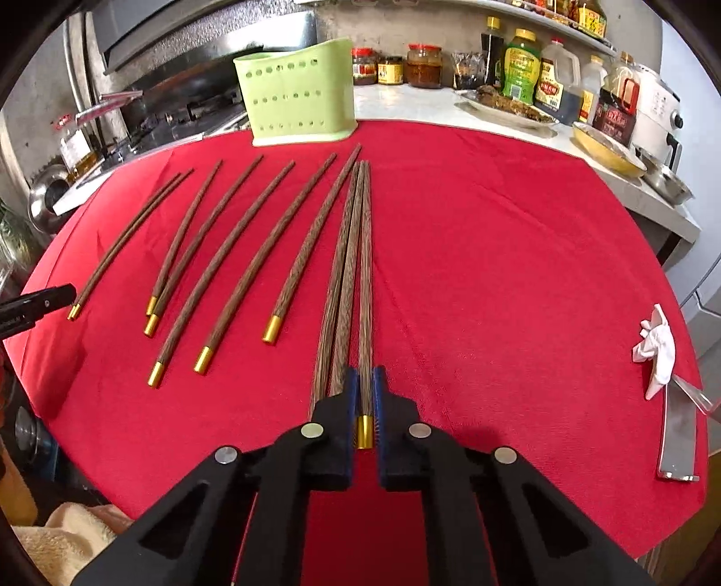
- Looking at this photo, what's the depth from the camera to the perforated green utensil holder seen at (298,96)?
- Approx. 25.5 cm.
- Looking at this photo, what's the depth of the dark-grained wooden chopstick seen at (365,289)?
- Approx. 16.1 cm.
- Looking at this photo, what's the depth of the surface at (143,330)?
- Approx. 15.4 cm.
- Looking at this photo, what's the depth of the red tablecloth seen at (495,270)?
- Approx. 16.9 cm.
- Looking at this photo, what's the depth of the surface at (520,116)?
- Approx. 35.3 cm.
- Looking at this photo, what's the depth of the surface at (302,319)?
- Approx. 15.4 cm.
